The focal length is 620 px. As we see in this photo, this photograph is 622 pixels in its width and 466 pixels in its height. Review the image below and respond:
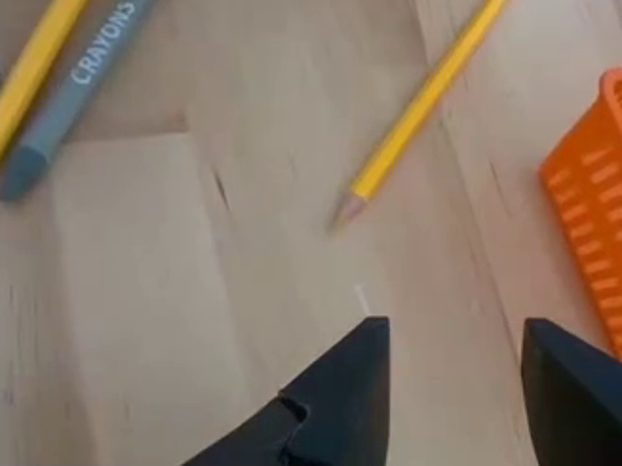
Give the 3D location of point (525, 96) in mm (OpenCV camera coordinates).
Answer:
(87, -56, 242)

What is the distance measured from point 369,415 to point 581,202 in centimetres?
16.1

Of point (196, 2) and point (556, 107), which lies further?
point (556, 107)

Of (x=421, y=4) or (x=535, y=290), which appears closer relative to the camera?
(x=535, y=290)

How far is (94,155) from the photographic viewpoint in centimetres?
18.9

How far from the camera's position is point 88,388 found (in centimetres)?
17.1

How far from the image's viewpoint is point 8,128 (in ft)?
0.594

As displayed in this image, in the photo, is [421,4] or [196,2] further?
[421,4]

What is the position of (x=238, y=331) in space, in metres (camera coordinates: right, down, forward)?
(-0.020, 0.029, 0.185)

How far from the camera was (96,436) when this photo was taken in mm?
168

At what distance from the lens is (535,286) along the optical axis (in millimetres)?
217

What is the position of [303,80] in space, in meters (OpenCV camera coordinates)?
(-0.002, -0.052, 0.215)

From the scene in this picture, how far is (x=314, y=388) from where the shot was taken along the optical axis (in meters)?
0.077

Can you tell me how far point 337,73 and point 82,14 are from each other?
81mm

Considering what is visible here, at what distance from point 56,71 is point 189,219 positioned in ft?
0.190

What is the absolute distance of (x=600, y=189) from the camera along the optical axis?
7.68 inches

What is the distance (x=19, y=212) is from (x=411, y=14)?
0.152m

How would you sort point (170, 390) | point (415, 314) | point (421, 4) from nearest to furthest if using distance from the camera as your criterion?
point (170, 390)
point (415, 314)
point (421, 4)

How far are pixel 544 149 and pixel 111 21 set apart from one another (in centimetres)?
16.0

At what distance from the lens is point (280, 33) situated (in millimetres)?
218

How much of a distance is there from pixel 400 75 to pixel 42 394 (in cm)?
15.3

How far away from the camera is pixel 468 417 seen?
19.6cm

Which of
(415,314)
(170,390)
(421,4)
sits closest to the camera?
(170,390)
